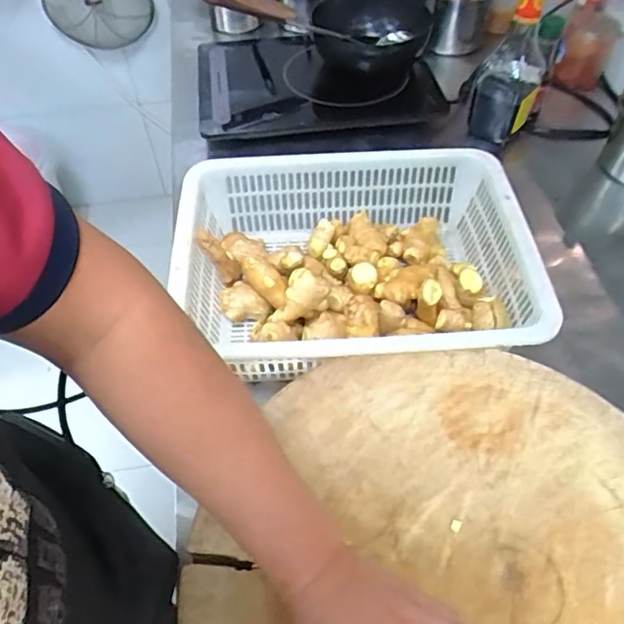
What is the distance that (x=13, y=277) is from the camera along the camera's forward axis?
267mm

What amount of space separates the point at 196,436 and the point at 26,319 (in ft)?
0.39

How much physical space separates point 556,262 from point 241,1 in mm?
622

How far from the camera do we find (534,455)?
1.508ft

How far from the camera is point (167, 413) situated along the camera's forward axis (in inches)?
13.24

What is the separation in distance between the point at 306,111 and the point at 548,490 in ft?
2.44

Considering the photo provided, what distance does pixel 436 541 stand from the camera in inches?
16.89

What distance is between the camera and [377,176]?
0.70 meters

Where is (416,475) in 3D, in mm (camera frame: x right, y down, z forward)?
(86, 135, 459)

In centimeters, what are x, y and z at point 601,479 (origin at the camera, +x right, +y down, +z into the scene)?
(23.1, 13.3, 44.3)

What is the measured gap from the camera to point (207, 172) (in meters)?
0.72

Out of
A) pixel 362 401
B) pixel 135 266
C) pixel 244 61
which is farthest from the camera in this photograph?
pixel 244 61

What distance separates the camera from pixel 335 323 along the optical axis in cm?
62.3

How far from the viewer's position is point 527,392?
488 millimetres

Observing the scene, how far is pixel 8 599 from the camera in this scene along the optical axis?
21.7cm

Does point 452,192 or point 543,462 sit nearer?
point 543,462

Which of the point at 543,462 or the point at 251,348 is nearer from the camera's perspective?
the point at 543,462

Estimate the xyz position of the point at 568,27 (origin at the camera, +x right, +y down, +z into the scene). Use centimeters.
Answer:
(35.4, -39.2, 76.6)

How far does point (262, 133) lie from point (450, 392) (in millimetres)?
564

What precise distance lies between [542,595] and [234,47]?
1.15 m

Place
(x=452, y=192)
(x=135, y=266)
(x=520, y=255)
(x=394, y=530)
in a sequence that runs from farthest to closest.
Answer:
1. (x=452, y=192)
2. (x=520, y=255)
3. (x=394, y=530)
4. (x=135, y=266)

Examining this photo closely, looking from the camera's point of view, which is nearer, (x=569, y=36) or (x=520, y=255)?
(x=520, y=255)

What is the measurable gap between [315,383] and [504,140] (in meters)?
0.51
